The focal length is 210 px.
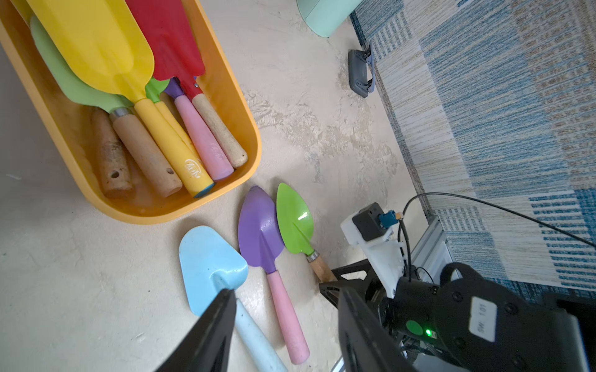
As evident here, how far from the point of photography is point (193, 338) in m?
0.062

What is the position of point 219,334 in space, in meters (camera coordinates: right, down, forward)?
(-0.023, 0.048, 0.069)

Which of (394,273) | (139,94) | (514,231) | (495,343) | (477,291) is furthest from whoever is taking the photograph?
(514,231)

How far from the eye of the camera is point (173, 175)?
0.648 feet

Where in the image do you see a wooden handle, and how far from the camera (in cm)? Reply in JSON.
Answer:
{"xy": [321, 268], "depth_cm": 31.3}

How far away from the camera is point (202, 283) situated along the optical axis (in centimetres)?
22.7

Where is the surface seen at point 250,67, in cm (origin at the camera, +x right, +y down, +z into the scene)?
(-6.0, -17.1, 33.6)

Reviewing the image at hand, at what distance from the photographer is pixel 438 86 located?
502 millimetres

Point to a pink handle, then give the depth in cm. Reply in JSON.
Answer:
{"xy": [288, 316], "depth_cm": 26.4}

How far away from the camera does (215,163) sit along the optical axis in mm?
220

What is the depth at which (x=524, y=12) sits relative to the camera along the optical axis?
376 mm

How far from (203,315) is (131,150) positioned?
179mm

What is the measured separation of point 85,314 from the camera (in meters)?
0.183

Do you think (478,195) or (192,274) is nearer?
(192,274)

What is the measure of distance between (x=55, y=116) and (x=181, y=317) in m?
0.202

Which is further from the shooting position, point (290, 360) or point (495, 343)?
point (290, 360)

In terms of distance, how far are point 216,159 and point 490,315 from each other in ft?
0.863

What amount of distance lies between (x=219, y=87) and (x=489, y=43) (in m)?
0.539

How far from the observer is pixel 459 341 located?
16.2 centimetres

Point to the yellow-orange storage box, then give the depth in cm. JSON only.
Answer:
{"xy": [238, 106], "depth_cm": 24.4}
